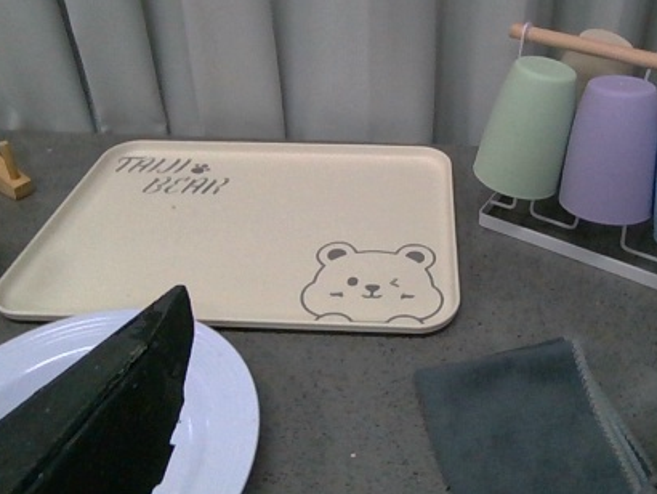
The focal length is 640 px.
<question>Report the distance the plate at [221, 409] lies ahead of the fingertips along the gripper's heading.</question>
<answer>Around 18.7cm forward.</answer>
<question>Across and up/down, how far is the plate at [221, 409] from where the TCP is pointing?</question>
<answer>Go 11.3cm left and 26.3cm down.</answer>
